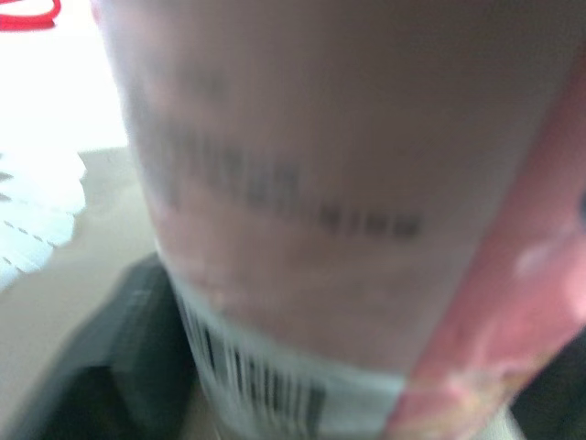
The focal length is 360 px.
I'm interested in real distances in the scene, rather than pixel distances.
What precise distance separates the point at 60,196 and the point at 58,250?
0.027m

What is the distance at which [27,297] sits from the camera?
0.091 meters

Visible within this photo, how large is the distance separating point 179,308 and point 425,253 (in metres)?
0.043

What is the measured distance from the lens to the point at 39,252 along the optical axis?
0.338 ft

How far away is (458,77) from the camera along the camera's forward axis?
39mm

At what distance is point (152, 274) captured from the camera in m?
0.063

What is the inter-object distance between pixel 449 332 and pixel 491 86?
0.117 ft

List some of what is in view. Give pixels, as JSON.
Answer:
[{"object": "barcode", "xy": [267, 387]}]

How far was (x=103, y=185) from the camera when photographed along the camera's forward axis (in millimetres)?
126

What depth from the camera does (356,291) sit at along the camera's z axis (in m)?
0.051

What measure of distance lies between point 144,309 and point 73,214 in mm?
75

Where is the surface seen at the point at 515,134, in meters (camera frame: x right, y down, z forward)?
(0.026, -0.010, 0.042)

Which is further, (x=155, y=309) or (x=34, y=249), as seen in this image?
(x=34, y=249)

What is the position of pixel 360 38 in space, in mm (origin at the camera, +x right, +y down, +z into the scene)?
(7, -19, 38)

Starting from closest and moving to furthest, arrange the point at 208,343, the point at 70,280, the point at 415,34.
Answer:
the point at 415,34, the point at 208,343, the point at 70,280

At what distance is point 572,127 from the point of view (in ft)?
0.140

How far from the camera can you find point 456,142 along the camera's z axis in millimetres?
42

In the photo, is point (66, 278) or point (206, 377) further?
point (66, 278)
